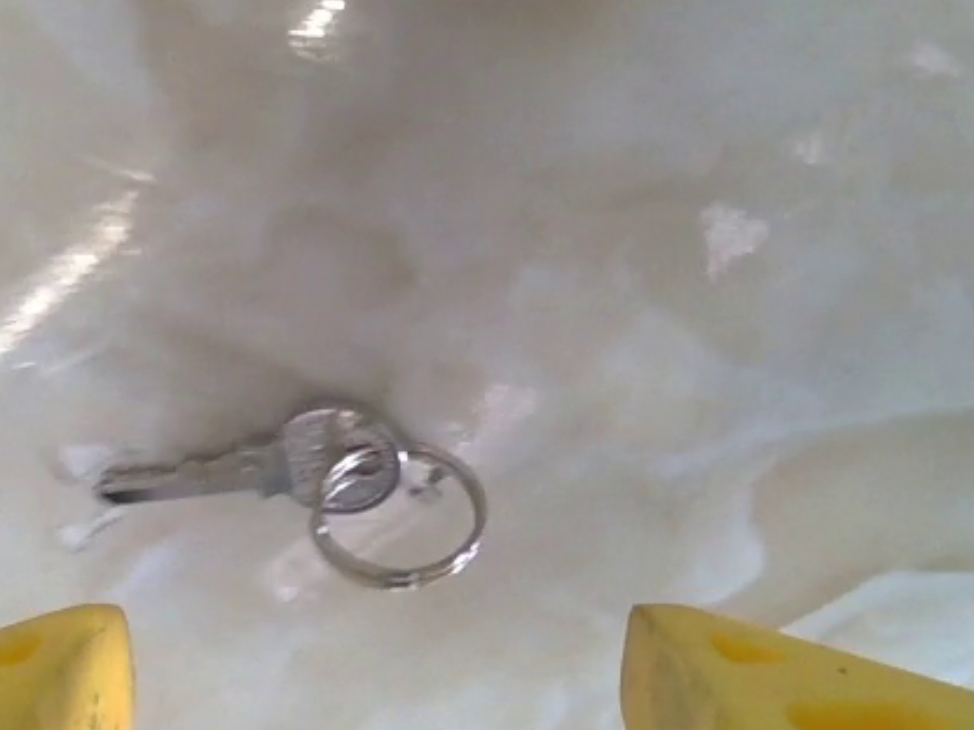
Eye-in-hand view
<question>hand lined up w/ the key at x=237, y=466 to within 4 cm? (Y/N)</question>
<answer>Y.</answer>
